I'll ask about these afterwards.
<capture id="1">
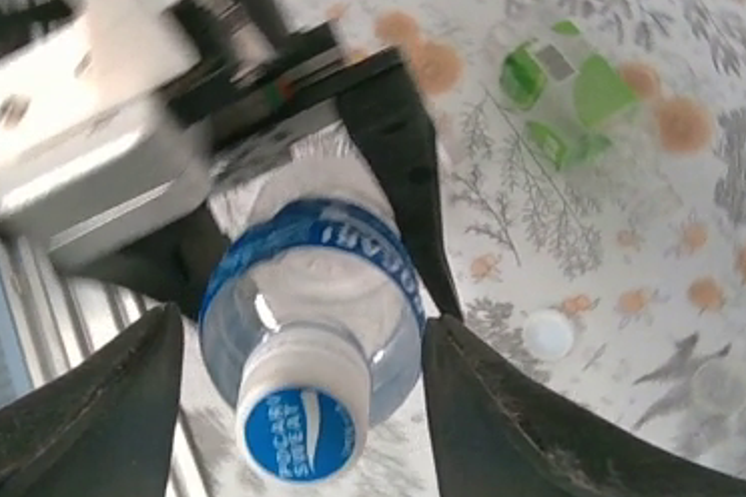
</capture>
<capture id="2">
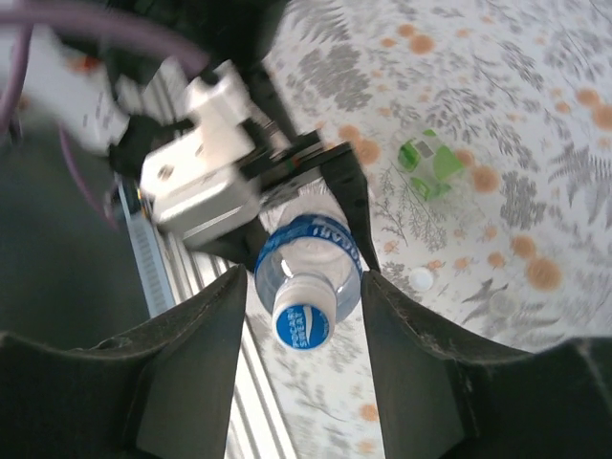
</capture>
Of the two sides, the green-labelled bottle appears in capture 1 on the right.
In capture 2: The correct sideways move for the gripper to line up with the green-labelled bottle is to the right.
